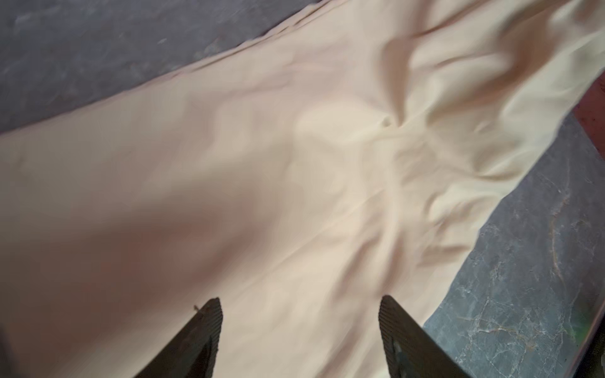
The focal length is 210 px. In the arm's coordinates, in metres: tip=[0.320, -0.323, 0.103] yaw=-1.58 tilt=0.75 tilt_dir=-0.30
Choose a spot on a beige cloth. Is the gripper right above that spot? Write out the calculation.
Beige cloth: pixel (295, 180)
Where the gripper would land: (271, 280)
Error right in the picture ~ 0.019 m
Error up in the picture ~ 0.081 m
Picture right, in the arm's axes = (cos(yaw), sin(yaw)) = (cos(-1.58), sin(-1.58)) = (-0.009, -1.000)
Picture up, in the arm's axes = (-sin(yaw), cos(yaw)) = (1.000, -0.009)
Move = error right * picture right + error up * picture up = 0.019 * (-0.009, -1.000) + 0.081 * (1.000, -0.009) = (0.081, -0.020) m
Goal = tip + move = (0.320, -0.323) + (0.081, -0.020) = (0.401, -0.343) m
Distance to move = sqrt(0.081**2 + (-0.020)**2) = 0.083 m
Lined up (within 0.02 m)? 0.083 >= 0.02, so no
